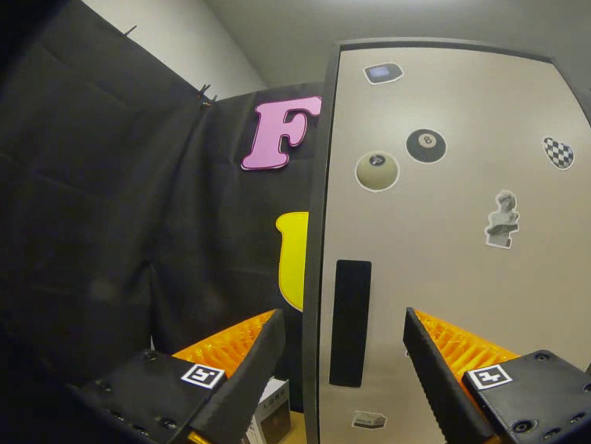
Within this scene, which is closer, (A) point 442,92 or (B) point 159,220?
(A) point 442,92

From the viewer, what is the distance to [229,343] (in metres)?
0.11

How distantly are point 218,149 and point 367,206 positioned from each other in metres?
0.90

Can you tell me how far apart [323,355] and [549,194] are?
0.31m

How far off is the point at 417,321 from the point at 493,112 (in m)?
0.27

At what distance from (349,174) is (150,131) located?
1.02 meters

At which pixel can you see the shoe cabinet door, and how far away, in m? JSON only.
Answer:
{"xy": [471, 247], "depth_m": 0.197}

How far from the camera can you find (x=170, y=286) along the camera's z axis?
2.818 ft

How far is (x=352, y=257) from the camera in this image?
0.24 meters

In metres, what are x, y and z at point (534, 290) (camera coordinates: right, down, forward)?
(0.225, 0.084, 0.160)

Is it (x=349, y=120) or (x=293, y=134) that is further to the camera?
(x=293, y=134)

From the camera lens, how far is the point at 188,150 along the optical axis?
105.4 centimetres

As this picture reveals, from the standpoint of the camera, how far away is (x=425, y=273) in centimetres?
21.1

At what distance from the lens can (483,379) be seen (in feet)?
0.17

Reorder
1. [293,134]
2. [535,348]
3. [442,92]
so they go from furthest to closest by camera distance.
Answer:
[293,134] → [442,92] → [535,348]

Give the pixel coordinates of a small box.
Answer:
[269,415]

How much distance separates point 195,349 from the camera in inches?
3.98

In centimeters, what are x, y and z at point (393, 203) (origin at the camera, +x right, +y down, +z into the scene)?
(9.5, -2.1, 23.6)

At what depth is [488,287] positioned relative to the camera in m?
0.18
